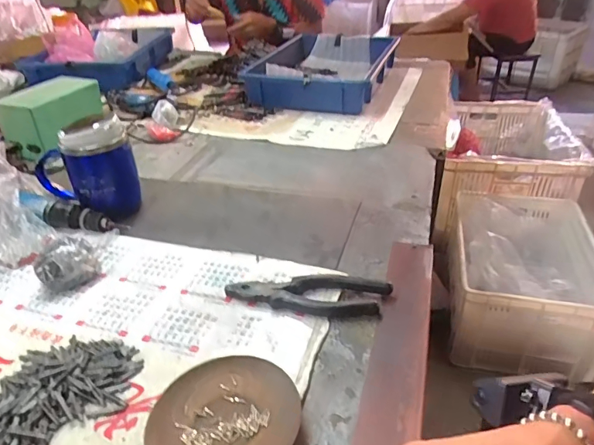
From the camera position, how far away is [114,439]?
1.157ft

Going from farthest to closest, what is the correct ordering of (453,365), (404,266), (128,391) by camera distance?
(453,365)
(404,266)
(128,391)

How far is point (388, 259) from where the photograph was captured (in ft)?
1.70

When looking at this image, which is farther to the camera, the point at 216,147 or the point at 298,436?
the point at 216,147

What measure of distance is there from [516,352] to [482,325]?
0.11 m

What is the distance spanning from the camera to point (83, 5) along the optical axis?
1573 mm

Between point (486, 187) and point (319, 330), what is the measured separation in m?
1.17

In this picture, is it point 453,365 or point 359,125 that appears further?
point 453,365

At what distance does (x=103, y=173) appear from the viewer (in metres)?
0.59

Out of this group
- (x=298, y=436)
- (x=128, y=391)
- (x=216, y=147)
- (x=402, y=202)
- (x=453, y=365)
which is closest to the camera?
(x=298, y=436)

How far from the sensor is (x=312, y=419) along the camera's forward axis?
0.36m

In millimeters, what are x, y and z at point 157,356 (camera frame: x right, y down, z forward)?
(-130, 125, 420)

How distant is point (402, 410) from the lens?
0.36 m

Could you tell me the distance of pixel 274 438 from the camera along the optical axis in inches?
13.17

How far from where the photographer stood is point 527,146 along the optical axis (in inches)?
75.28

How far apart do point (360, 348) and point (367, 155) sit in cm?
41.5

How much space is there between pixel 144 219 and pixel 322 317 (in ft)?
1.01

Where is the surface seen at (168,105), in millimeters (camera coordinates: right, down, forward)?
(-254, -231, 886)

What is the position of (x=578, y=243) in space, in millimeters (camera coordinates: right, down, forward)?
(807, 61, 1286)

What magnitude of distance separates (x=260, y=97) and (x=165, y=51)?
57.8 centimetres

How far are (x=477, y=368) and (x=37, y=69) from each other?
1.37 m

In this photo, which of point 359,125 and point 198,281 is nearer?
point 198,281

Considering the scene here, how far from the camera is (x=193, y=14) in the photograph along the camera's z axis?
148.4cm
